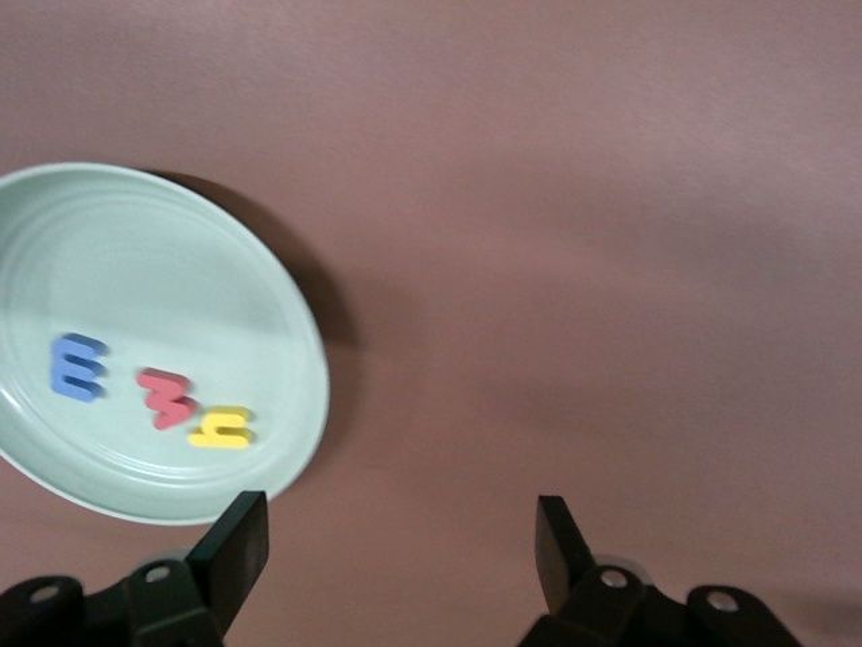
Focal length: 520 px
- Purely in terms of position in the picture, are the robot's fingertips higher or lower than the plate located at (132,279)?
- Lower
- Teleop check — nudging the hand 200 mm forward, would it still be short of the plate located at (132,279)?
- No
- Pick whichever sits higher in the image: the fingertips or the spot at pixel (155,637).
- The fingertips
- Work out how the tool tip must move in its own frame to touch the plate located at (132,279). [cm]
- Left 14.5 cm; up 7.8 cm; forward 10.9 cm
